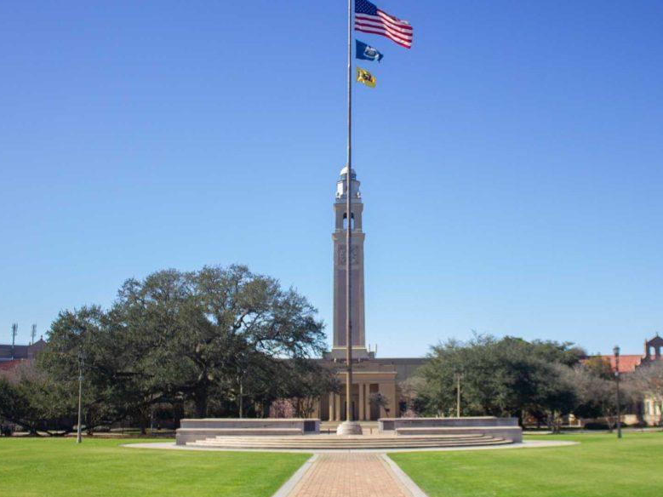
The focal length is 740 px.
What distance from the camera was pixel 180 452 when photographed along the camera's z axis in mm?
30603

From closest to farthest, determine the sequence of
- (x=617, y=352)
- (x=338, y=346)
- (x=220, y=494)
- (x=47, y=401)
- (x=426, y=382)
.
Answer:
(x=220, y=494) < (x=617, y=352) < (x=47, y=401) < (x=426, y=382) < (x=338, y=346)

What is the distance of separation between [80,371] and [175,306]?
9761 millimetres

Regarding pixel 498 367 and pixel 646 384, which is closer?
pixel 498 367

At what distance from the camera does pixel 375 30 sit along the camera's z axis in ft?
108

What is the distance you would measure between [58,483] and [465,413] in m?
45.6

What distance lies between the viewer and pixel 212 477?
63.3ft

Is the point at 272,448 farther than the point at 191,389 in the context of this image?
No

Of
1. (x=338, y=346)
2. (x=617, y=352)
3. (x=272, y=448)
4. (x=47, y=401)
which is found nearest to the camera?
(x=272, y=448)

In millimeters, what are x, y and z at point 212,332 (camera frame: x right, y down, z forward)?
(-7964, 5636, 49863)

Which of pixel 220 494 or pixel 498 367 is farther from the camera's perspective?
pixel 498 367

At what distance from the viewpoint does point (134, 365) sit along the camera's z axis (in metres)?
50.6

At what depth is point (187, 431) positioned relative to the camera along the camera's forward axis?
3717 cm

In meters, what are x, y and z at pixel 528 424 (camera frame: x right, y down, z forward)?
(19.88, 17.79, 74.37)

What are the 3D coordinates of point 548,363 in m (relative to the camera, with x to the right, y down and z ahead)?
(17.99, 9.58, 60.98)

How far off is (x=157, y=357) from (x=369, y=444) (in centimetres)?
1944

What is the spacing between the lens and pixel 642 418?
77356 mm

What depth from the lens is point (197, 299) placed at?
5058 centimetres

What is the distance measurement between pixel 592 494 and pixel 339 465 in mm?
11151

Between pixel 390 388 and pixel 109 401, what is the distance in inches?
1404

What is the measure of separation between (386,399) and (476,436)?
42203 millimetres

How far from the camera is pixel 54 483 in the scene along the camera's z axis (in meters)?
17.0

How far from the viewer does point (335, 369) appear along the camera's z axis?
68495mm
